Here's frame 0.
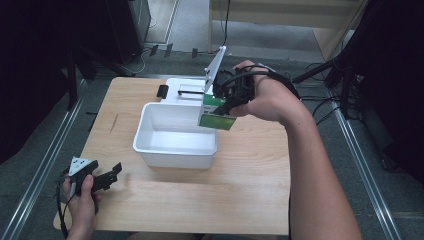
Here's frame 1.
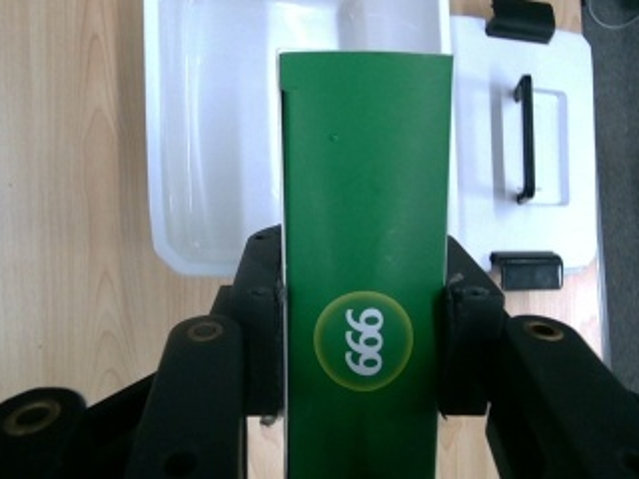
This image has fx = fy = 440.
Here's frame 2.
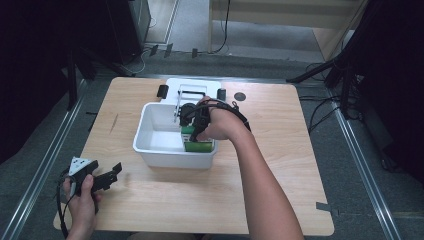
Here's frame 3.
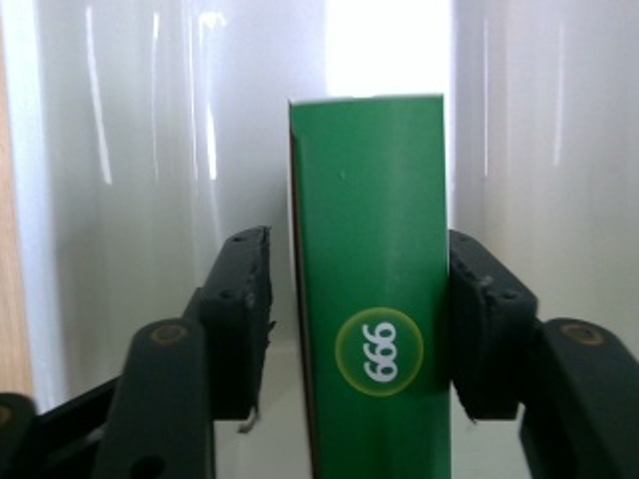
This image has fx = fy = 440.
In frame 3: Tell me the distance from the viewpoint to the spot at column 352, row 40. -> The spot at column 352, row 40 sits about 211 mm away.
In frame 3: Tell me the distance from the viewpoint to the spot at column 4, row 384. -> I'd say 212 mm.
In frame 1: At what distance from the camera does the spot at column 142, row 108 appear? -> About 341 mm from the camera.
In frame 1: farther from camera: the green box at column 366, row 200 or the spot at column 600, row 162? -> The farther one is the spot at column 600, row 162.
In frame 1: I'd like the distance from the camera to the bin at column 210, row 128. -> About 351 mm from the camera.
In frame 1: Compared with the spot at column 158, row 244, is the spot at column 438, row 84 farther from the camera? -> nope
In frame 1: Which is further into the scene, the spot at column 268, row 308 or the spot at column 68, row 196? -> That's the spot at column 68, row 196.
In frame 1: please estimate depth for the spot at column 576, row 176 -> 410 mm or so.
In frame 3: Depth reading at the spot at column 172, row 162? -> Its depth is about 207 mm.
